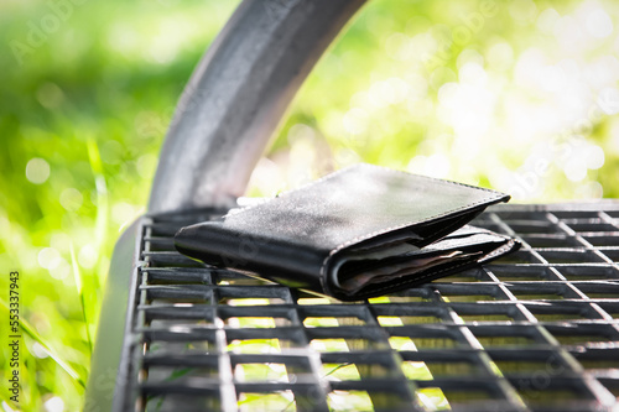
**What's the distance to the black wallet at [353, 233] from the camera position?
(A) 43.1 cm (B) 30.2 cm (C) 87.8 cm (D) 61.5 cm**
(A)

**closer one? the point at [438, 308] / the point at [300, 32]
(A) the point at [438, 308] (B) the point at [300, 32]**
(A)

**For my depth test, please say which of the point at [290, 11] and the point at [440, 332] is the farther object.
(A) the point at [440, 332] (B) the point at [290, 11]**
(B)

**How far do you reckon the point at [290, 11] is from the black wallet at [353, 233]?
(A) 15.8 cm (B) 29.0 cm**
(A)

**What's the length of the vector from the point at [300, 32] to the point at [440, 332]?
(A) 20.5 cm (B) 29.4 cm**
(A)

